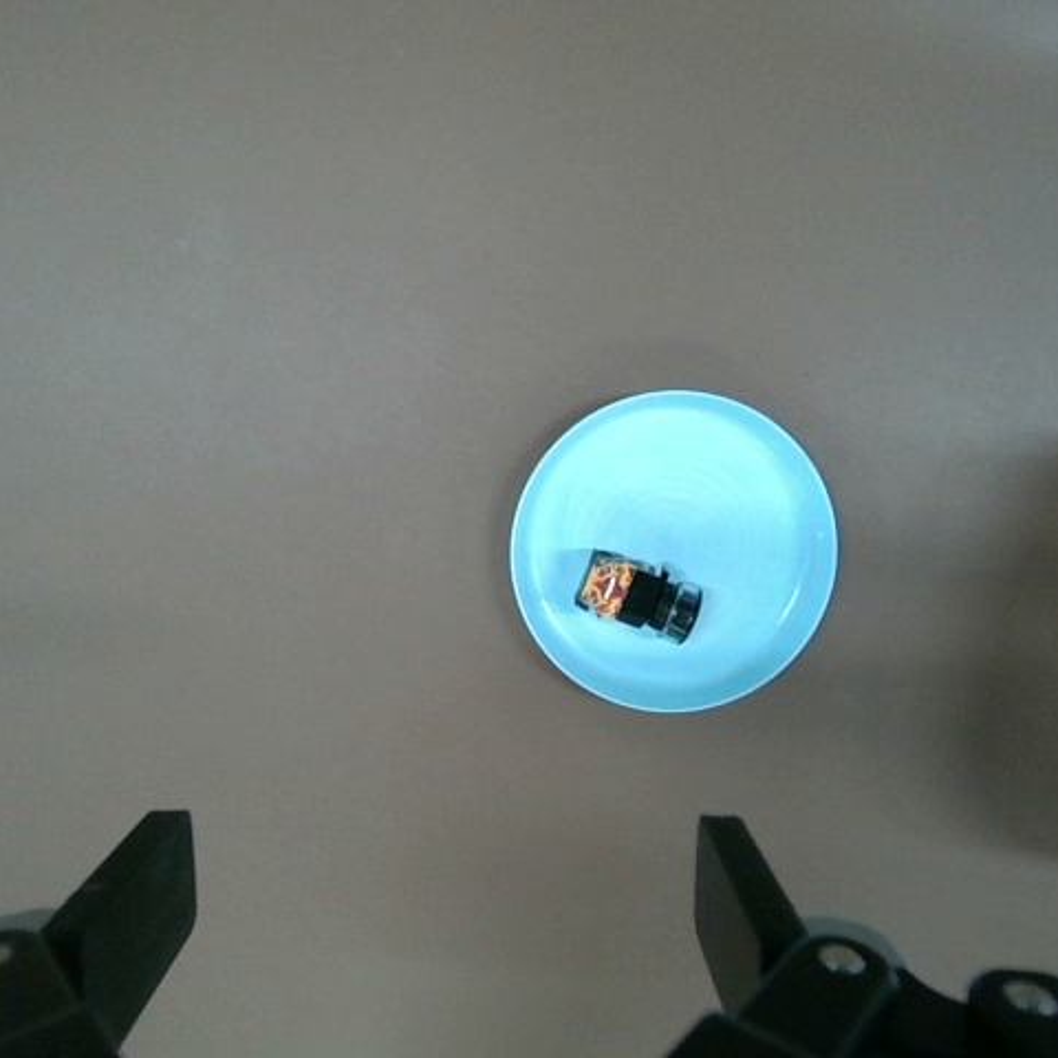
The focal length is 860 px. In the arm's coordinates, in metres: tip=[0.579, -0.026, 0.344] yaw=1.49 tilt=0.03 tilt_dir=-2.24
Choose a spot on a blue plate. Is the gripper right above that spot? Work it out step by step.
Blue plate: pixel (679, 479)
Going straight down, the gripper lands at: (495, 600)
Error right in the image ≈ 0.109 m
Error up in the image ≈ 0.069 m
Image right, in the arm's axes = (cos(yaw), sin(yaw)) = (cos(1.49), sin(1.49)) = (0.081, 0.997)
Image up, in the arm's axes = (-sin(yaw), cos(yaw)) = (-0.997, 0.081)
Move = error right · image right + error up · image up = 0.109 · (0.081, 0.997) + 0.069 · (-0.997, 0.081) = (-0.060, 0.114) m
Goal = tip + move = (0.579, -0.026) + (-0.060, 0.114) = (0.519, 0.088) m
Length of the move = √((-0.060)² + 0.114²) = 0.129 m
Lined up (within 0.02 m)? 0.129 ≥ 0.02, so no
